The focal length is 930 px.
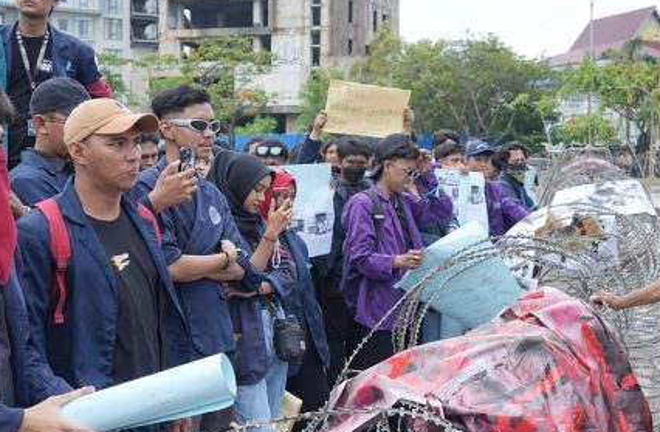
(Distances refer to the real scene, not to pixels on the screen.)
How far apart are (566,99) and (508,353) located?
4370 centimetres

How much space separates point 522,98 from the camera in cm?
4089

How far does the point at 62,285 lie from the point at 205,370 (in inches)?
40.5

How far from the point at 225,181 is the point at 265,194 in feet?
0.63

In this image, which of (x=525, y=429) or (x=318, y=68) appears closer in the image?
(x=525, y=429)

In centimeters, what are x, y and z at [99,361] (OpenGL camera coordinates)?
(-69, -44, -285)

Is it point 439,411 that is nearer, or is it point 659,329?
point 439,411

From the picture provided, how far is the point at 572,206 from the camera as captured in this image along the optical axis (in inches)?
218

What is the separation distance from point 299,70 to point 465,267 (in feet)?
176

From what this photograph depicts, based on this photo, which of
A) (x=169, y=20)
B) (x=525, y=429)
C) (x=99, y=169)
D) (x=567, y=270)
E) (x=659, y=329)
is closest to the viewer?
(x=525, y=429)

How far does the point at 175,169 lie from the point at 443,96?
136 feet

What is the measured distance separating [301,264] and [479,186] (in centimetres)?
304

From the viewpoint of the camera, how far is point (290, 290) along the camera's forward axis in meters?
4.18

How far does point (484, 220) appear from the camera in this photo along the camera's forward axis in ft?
23.8

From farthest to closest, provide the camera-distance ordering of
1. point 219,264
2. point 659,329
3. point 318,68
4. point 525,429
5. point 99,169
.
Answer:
point 318,68, point 659,329, point 219,264, point 99,169, point 525,429

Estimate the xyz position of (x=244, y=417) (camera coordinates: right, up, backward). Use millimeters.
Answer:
(-351, -825, -3860)

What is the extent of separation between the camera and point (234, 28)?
63234mm

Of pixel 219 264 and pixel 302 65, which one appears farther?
pixel 302 65

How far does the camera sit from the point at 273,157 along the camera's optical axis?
5969mm

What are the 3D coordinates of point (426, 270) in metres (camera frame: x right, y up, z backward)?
(0.49, -0.28, -4.72)

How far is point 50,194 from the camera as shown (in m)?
3.48

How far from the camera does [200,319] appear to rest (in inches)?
139

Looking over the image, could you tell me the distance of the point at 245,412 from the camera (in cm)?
386
